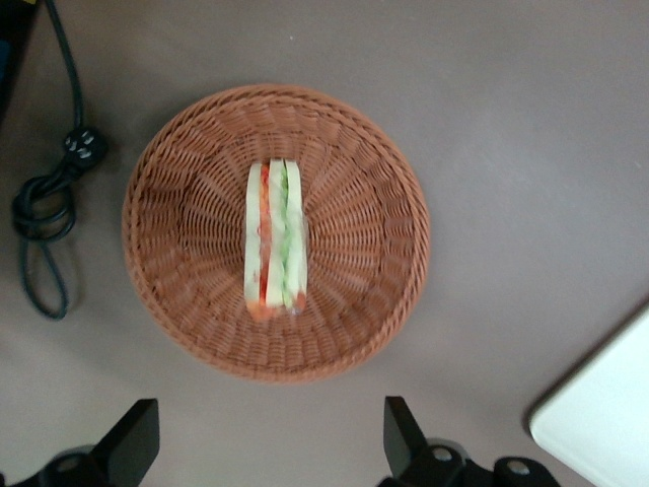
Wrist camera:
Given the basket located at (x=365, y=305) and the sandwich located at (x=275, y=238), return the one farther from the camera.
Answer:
the basket
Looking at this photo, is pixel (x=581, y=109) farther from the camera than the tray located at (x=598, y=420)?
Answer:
no
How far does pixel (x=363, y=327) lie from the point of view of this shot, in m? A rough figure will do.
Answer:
about 0.41 m
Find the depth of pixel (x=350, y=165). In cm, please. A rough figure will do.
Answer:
about 39 cm
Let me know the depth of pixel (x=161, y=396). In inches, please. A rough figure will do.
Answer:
about 19 in
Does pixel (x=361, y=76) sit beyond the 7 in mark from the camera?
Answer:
yes
